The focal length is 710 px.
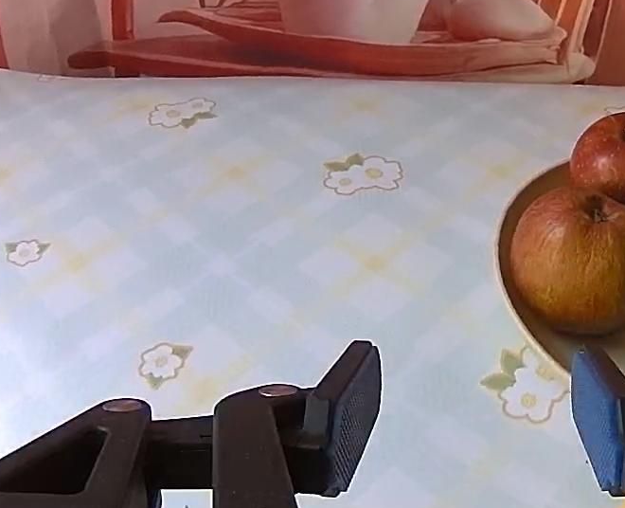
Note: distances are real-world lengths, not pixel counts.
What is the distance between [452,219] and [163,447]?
0.957 feet

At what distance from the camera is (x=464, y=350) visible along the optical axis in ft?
0.999

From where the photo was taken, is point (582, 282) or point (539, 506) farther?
point (582, 282)

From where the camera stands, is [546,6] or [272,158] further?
[546,6]

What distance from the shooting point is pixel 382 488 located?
25.8 cm

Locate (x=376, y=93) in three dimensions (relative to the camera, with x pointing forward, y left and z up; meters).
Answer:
(0.472, -0.042, 0.109)

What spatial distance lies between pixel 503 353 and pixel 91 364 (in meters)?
0.183

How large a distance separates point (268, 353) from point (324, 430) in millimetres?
206

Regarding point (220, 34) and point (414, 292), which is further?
point (220, 34)

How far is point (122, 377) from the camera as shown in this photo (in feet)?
0.989

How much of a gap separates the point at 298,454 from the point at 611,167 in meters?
0.263

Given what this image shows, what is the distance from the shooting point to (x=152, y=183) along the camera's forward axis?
402 millimetres

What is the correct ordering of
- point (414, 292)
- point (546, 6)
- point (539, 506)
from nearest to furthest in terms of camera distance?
point (539, 506) < point (414, 292) < point (546, 6)

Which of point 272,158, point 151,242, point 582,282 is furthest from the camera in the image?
point 272,158

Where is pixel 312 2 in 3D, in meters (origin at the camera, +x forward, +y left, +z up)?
(0.549, 0.005, 0.201)

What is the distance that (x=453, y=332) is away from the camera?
12.29 inches

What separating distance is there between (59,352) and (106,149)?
15.9cm

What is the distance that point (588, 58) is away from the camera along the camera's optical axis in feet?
1.869

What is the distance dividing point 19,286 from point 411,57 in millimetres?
370

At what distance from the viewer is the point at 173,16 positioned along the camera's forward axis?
1.879 ft

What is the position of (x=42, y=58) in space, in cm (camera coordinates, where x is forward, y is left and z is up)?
(58.8, 24.9, 16.5)

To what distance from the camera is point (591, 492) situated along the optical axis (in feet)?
0.810

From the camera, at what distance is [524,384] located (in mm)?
287
